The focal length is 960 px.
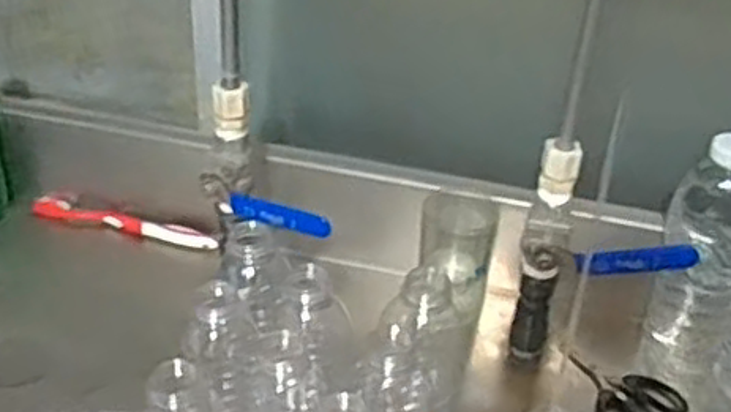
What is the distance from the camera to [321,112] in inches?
36.84

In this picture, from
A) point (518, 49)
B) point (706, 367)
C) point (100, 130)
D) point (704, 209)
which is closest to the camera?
point (704, 209)

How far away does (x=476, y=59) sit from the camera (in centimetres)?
100.9

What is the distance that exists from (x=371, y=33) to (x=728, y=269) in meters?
0.462

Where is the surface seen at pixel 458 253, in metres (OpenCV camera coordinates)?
(0.078, 0.039, 0.803)

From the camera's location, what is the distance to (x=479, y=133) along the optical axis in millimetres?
1027

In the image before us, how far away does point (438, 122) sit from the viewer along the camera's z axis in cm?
103.1

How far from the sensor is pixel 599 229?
774 mm

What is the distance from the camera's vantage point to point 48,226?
0.918 m

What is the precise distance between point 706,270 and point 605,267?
0.125 metres

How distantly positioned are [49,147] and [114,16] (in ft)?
0.507

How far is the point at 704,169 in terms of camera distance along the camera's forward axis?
28.18 inches

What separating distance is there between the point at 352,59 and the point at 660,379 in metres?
0.429

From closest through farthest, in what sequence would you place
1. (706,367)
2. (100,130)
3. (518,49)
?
1. (706,367)
2. (100,130)
3. (518,49)

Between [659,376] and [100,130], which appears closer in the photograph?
[659,376]

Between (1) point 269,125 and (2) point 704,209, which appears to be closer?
(2) point 704,209

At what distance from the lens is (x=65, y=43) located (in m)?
0.981

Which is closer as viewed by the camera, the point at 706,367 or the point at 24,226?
the point at 706,367

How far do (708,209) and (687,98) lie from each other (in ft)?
1.141

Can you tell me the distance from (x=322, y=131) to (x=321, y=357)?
1.120 ft

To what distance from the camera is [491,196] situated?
30.99 inches

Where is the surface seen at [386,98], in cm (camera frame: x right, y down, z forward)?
(2.2, -11.7, 103.3)

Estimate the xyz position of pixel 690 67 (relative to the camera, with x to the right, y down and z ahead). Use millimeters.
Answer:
(339, -145, 990)
